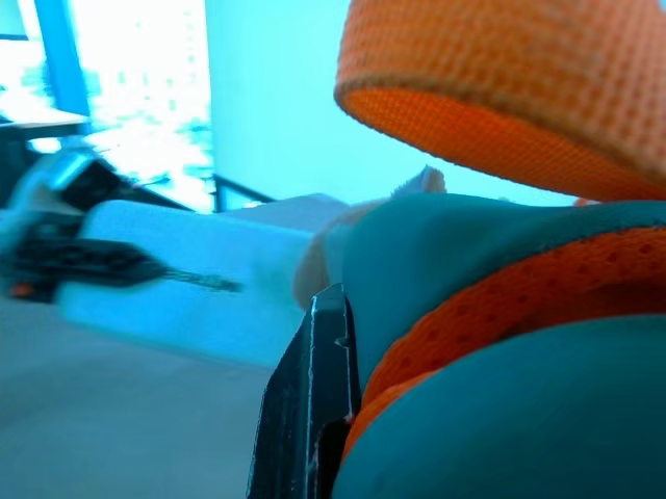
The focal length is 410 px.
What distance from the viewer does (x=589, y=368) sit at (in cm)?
4.4

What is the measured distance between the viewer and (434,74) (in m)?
0.069

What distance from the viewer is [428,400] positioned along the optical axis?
0.049m

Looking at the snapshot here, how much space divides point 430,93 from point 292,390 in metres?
0.054

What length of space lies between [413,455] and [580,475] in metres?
0.016

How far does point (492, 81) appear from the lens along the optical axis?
66mm

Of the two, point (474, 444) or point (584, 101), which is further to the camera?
point (584, 101)

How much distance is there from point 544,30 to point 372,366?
5.8 cm

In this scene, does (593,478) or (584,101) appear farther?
(584,101)

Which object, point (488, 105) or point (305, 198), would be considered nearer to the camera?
point (488, 105)

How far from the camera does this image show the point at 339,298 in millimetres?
80

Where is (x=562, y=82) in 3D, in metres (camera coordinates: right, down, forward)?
(0.037, -0.026, 0.063)

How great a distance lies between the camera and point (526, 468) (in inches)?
1.62

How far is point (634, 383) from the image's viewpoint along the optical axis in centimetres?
4.2

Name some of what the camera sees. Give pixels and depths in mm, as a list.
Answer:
- teal fabric [500, 405]: 44 mm

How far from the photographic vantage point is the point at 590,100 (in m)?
0.063

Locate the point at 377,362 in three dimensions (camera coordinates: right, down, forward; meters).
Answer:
(0.007, 0.017, 0.060)

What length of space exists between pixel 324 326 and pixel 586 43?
6.1 cm
